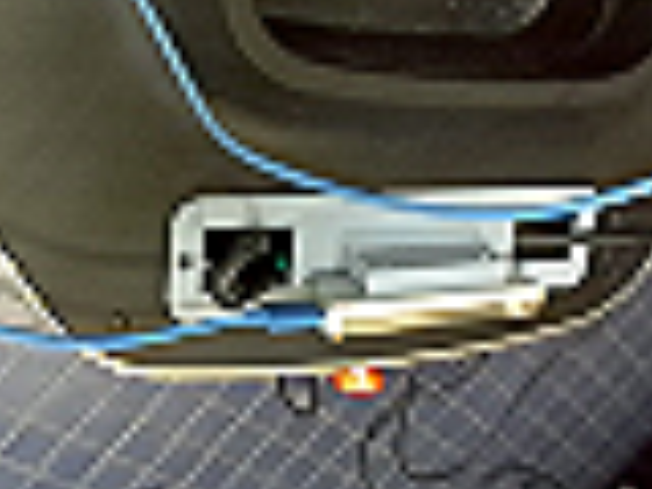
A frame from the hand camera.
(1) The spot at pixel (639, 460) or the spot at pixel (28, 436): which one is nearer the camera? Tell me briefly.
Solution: The spot at pixel (28, 436) is closest.
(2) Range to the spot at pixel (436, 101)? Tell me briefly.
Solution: The camera is 27.6 centimetres from the spot at pixel (436, 101).
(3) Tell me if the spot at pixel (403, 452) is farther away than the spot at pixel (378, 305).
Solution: yep
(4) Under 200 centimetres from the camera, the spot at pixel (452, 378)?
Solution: yep
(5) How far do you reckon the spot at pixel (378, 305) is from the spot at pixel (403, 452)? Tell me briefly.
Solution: About 67.1 centimetres.
